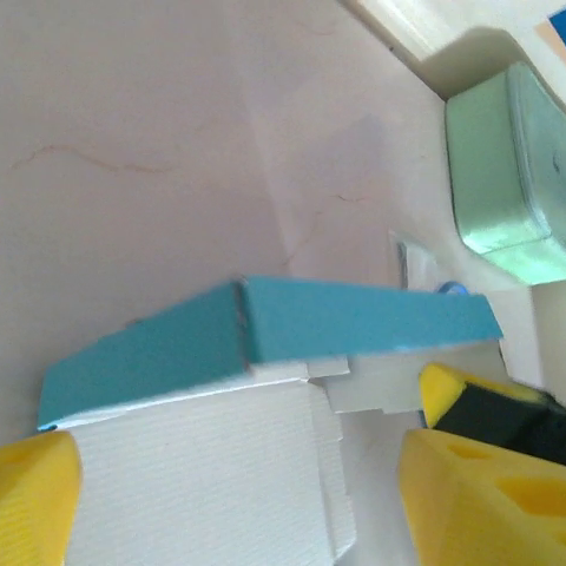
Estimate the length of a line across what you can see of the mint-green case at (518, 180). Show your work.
Physical span ≈ 28.5 cm
Edges: (496, 76), (540, 282)
Apparent span = √((540 - 496)² + (282 - 76)²) = 211 px
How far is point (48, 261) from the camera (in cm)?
23.9
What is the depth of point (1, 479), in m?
0.07
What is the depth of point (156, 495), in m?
0.25
